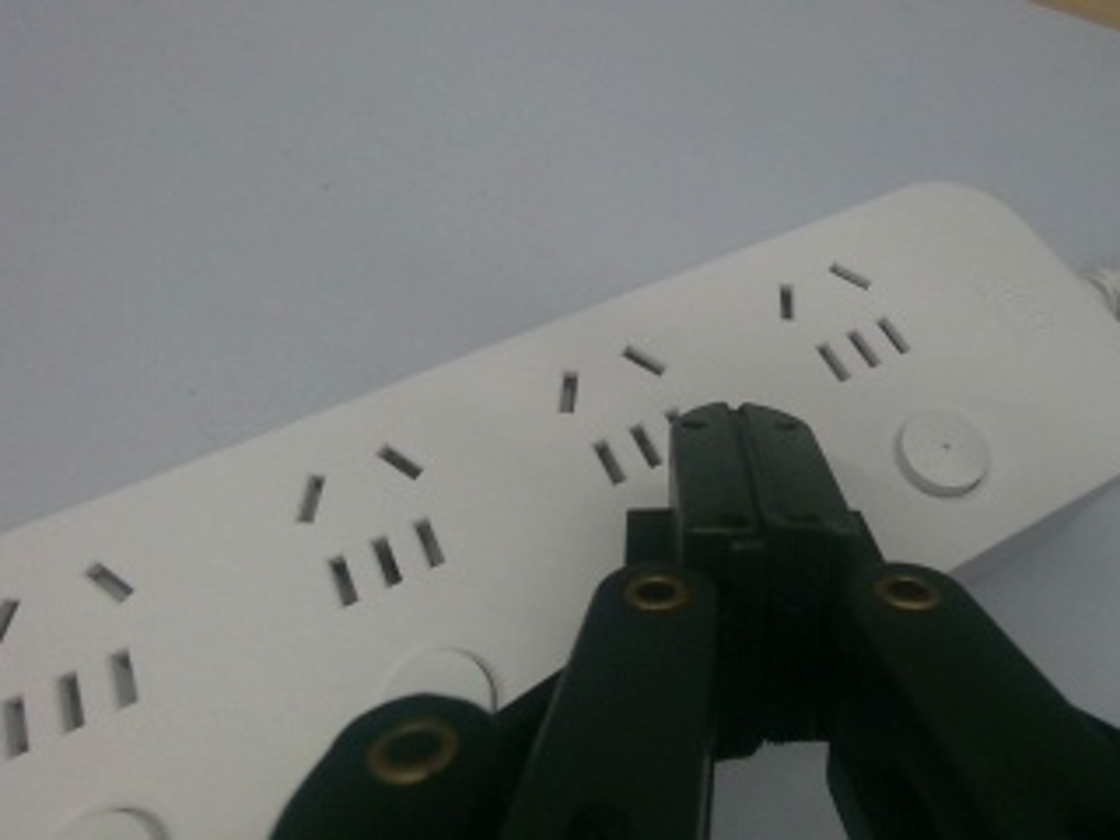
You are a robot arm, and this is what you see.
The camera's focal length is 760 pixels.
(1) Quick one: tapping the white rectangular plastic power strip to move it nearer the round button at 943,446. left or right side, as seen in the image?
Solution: Left.
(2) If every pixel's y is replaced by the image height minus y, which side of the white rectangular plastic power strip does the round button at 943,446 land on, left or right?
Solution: Right.
